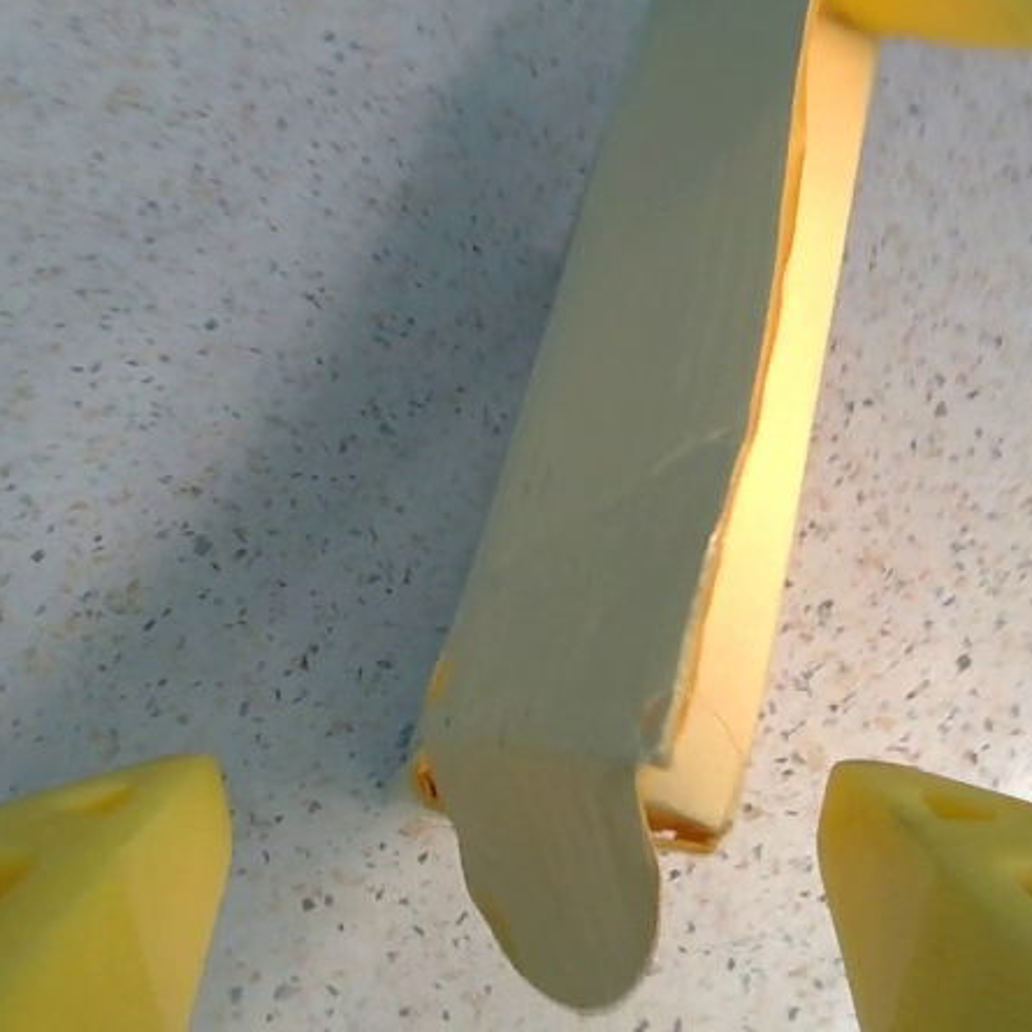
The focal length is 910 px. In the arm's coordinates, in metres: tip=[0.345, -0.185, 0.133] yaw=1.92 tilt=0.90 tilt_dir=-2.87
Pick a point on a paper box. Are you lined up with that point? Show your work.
Paper box: pixel (650, 453)
Where the gripper would land if it went straight down: (510, 815)
Error right in the image ≈ 0.016 m
Error up in the image ≈ 0.042 m
Image right, in the arm's axes = (cos(yaw), sin(yaw)) = (cos(1.92), sin(1.92)) = (-0.342, 0.940)
Image up, in the arm's axes = (-sin(yaw), cos(yaw)) = (-0.940, -0.342)
Move = error right × image right + error up × image up = 0.016 × (-0.342, 0.940) + 0.042 × (-0.940, -0.342) = (-0.045, 0.001) m
Target = tip + move = (0.345, -0.185) + (-0.045, 0.001) = (0.300, -0.184) m
Length of the move = √((-0.045)² + 0.001²) = 0.045 m
Lined up (within 0.02 m)? 0.045 ≥ 0.02, so no
